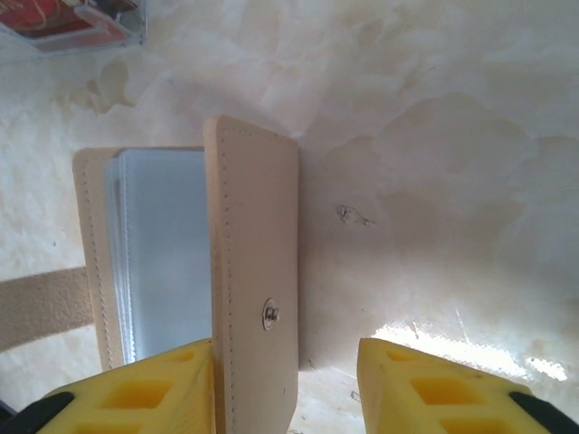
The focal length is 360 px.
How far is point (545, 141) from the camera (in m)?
0.104
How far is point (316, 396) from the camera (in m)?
0.158
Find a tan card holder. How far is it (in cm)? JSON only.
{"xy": [250, 167], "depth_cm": 9.6}
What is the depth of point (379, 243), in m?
0.134
